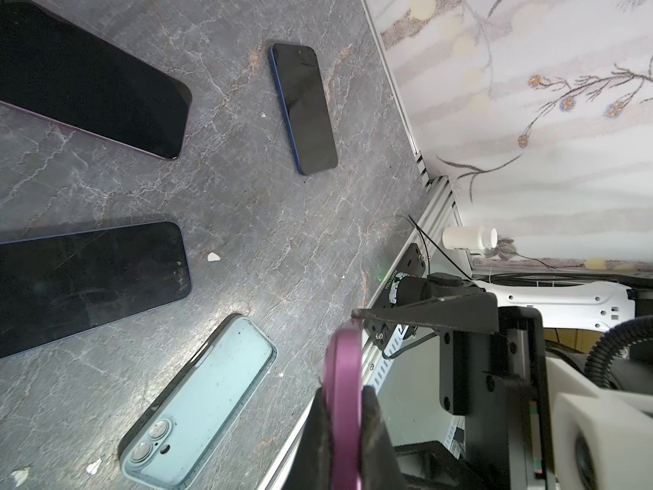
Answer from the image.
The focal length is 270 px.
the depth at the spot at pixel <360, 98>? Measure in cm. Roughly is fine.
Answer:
44 cm.
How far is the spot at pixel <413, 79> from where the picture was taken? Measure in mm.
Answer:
552 mm.
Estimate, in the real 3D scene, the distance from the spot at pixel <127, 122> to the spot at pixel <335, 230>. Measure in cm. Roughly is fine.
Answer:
26 cm.
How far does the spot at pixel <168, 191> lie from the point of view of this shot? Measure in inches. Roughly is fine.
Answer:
10 in.
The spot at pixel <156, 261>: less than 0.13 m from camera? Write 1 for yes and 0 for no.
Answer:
0
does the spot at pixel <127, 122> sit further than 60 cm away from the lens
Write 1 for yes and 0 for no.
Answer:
0
